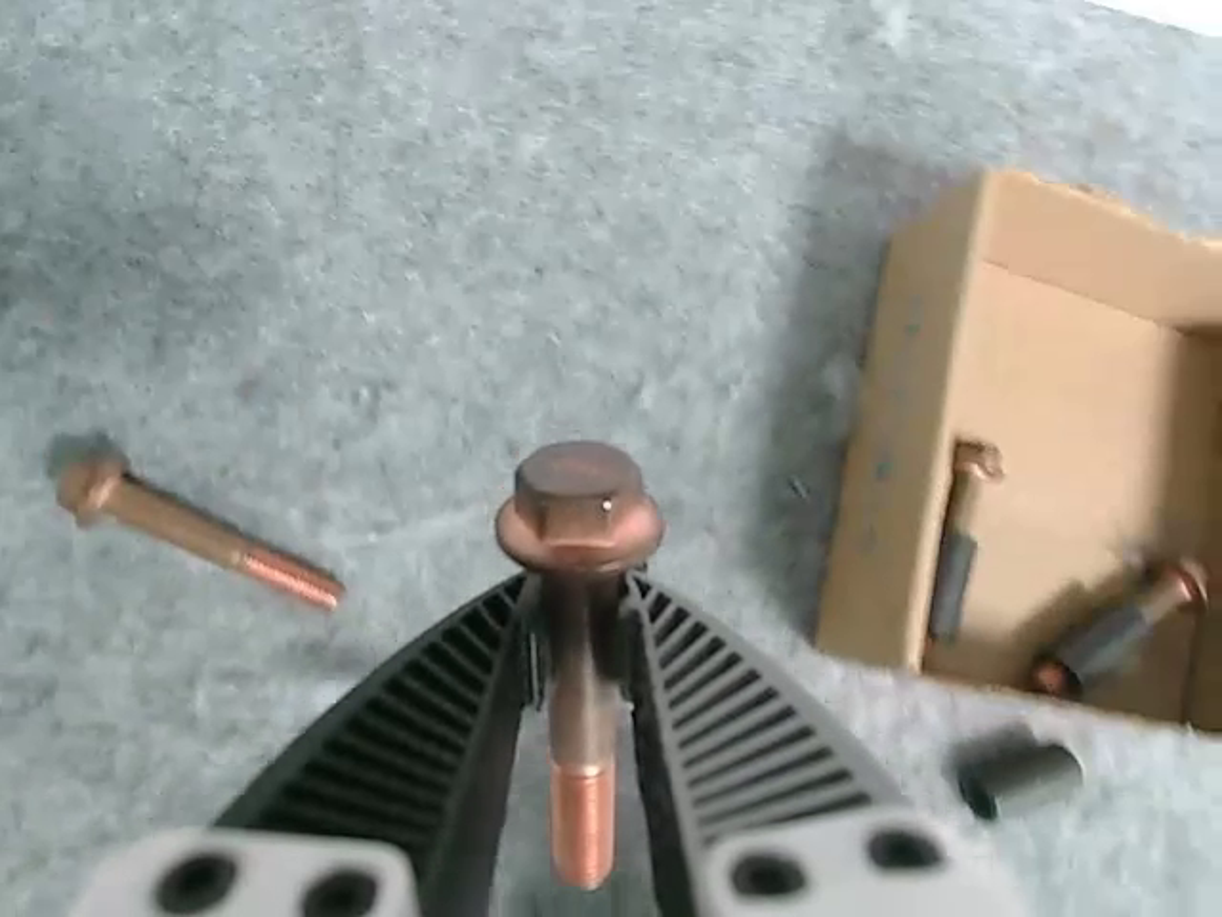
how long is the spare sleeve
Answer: ~1.5 in
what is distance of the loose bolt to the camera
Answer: ~8.9 in
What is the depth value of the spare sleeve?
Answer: ~10.8 in
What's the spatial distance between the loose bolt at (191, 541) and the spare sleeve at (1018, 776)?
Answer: ~10.1 in
